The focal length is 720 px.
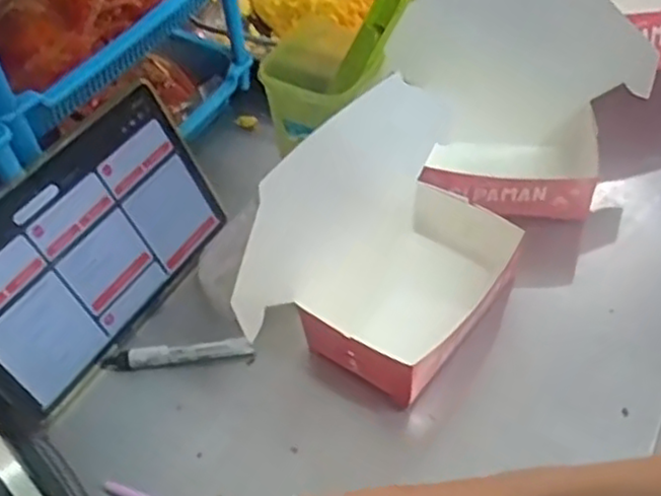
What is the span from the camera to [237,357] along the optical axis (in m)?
0.627

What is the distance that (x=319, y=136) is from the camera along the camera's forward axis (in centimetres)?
54.1

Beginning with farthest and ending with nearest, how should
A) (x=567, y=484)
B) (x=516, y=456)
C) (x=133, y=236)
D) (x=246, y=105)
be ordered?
(x=246, y=105) → (x=133, y=236) → (x=516, y=456) → (x=567, y=484)

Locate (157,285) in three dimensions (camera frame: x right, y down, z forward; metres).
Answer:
(-0.157, 0.034, 0.667)

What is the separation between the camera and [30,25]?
2.141 ft

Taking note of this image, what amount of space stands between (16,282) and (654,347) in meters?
0.530

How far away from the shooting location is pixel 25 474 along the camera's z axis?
1.593 ft

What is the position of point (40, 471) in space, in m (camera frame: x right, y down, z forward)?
(-0.199, 0.153, 0.509)

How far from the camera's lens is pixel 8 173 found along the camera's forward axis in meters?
0.562

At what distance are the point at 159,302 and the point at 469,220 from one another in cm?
29.3

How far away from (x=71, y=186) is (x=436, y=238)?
325 mm

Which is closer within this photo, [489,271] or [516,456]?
[516,456]

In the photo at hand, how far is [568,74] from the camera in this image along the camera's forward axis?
2.286 ft

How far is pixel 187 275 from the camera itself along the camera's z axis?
684mm

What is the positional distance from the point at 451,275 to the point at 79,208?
324 mm

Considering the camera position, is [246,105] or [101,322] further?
[246,105]

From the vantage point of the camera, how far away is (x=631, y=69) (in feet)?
2.219

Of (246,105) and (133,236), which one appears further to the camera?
(246,105)

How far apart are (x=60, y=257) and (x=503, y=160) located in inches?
18.29

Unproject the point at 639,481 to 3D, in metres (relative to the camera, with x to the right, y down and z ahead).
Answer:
(0.175, 0.132, 0.400)

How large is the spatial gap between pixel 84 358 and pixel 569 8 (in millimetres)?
519

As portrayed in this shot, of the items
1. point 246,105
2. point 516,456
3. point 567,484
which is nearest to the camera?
point 567,484

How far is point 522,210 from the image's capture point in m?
0.677
